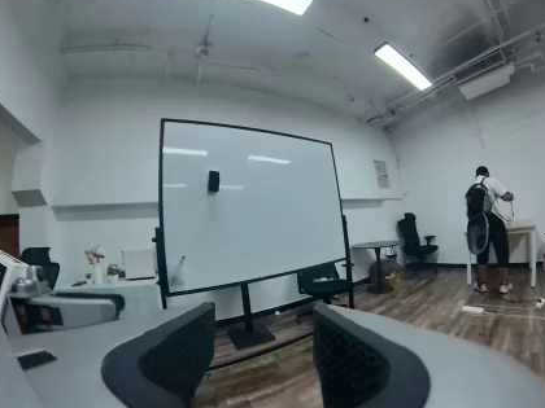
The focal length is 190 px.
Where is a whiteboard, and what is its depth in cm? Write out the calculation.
Pixel: (248, 204)
Edges: (232, 126), (255, 281)
Apparent span = √((255 - 232)² + (281 - 126)²) = 157 px
Physical span ≈ 93.0 cm
Distance = focal length · physical span / apparent span = 190 · 93.0 / 157 = 112.5 cm
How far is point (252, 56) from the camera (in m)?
2.263
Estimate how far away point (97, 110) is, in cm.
181.6
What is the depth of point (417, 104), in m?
3.354
